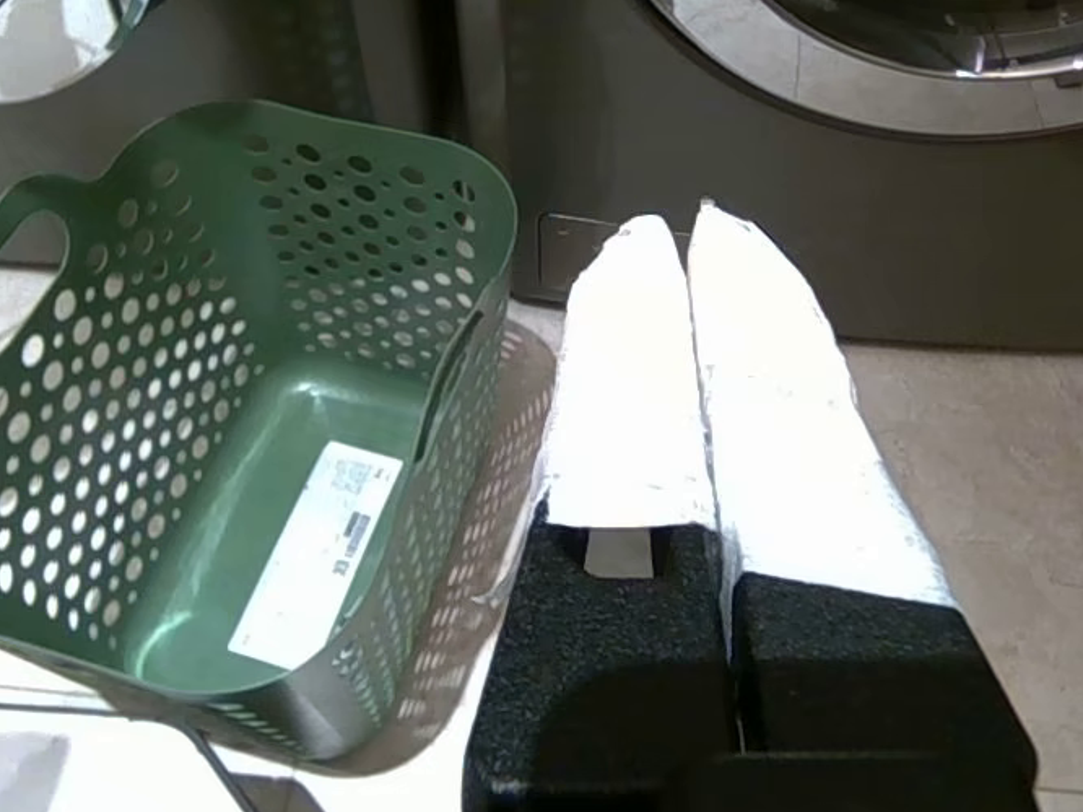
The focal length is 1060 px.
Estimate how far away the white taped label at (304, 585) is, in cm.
86.0
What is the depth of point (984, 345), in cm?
100.6
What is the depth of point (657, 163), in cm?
84.0
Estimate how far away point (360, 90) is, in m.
0.84
